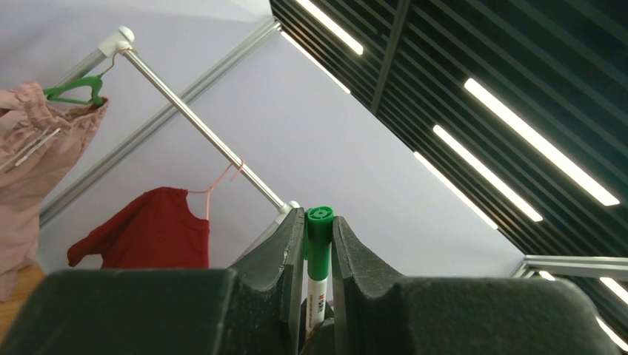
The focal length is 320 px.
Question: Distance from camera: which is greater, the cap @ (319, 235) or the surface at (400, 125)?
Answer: surface at (400, 125)

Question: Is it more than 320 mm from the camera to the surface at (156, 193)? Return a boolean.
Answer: True

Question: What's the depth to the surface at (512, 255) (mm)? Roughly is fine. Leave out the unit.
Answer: 849

